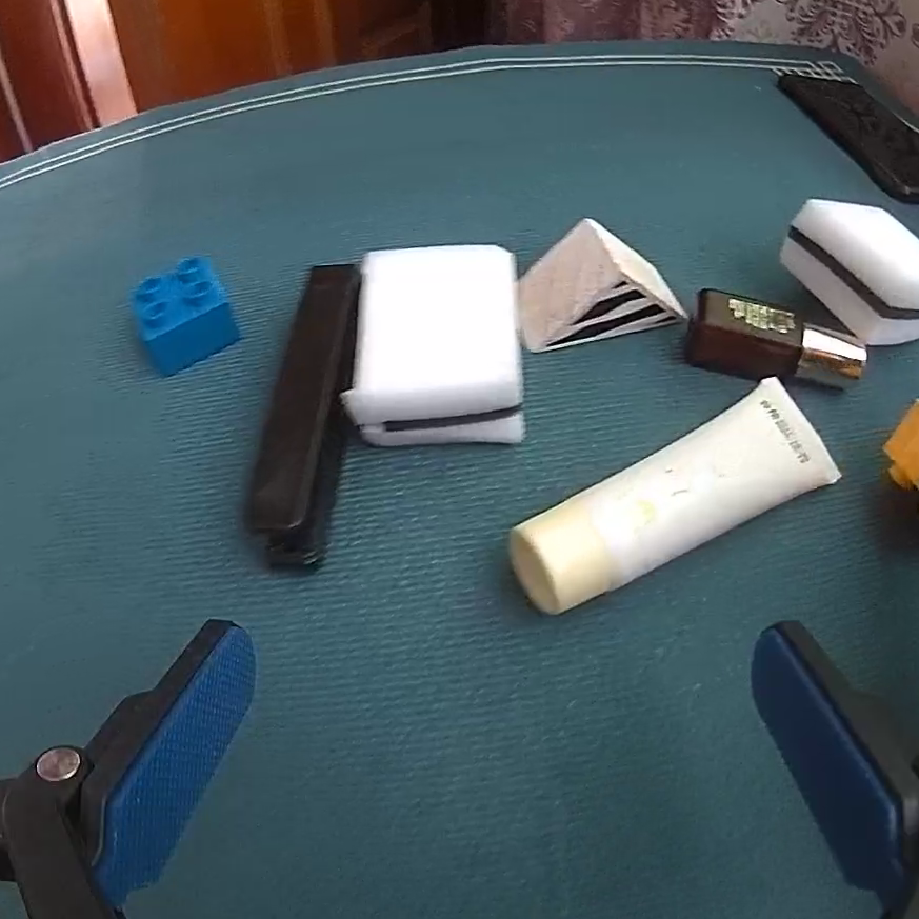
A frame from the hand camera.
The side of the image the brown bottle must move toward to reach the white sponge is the left.
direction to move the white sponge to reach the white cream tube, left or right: right
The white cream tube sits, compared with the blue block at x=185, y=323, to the right in the photo.
